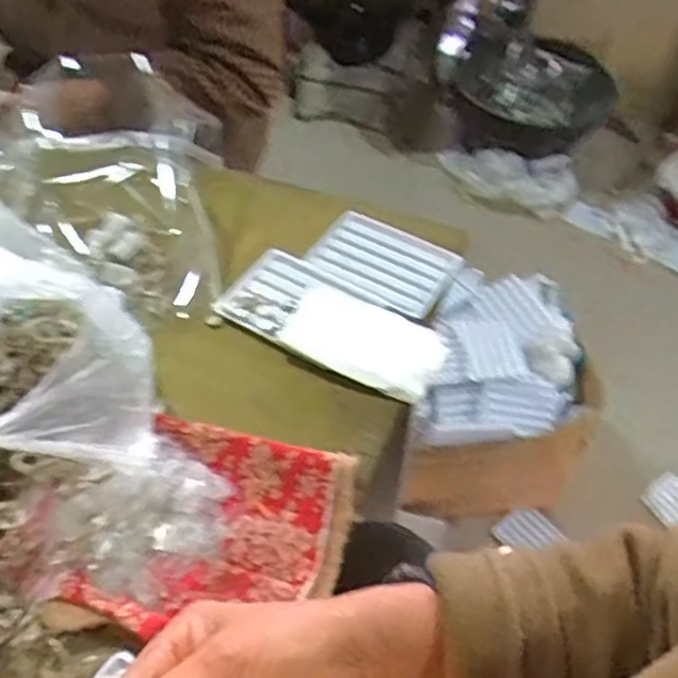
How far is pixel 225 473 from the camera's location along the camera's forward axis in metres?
0.52

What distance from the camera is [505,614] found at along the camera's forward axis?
0.36 meters

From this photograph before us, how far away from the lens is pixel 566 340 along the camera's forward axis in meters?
1.08

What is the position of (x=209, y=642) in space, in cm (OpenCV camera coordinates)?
(-6.3, 14.6, 34.1)

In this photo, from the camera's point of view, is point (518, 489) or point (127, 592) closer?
point (127, 592)

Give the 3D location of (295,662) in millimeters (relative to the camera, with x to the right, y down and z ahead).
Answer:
(-21, 155, 339)

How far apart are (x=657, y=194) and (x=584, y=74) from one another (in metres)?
0.33

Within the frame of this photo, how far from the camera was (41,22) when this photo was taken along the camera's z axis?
0.91 meters

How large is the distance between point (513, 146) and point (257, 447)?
141.4 cm

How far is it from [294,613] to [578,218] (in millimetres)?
1553

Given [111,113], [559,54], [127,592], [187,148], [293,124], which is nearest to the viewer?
[127,592]

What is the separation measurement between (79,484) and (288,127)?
167.2 cm

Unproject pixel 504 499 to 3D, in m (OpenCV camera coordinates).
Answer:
(0.282, 0.273, 1.200)

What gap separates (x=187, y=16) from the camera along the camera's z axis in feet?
2.88

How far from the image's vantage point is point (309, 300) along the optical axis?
0.64 metres

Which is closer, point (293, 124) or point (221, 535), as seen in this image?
point (221, 535)

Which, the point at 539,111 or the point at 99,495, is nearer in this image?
the point at 99,495

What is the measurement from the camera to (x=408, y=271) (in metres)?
0.67

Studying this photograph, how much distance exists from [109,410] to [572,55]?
1542mm

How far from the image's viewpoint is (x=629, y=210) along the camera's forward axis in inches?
65.07

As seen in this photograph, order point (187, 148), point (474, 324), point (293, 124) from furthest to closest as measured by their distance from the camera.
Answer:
point (293, 124), point (474, 324), point (187, 148)

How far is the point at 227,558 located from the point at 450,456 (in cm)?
60.7

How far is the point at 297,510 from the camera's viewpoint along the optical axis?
505 mm
